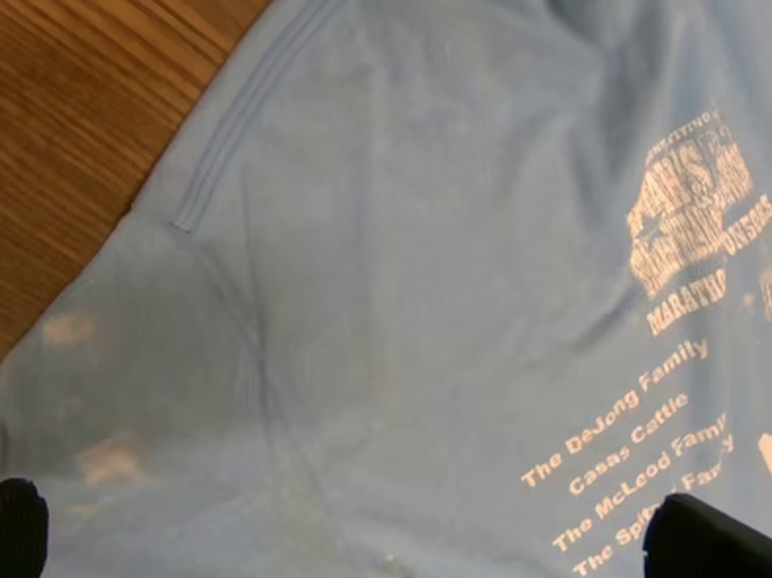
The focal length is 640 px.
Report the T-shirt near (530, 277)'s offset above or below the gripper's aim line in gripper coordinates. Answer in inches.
Down: 1.7in

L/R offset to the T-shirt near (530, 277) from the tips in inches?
Right: 3.0in

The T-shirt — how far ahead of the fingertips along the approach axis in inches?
Approx. 6.9in

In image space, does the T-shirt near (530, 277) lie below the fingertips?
No

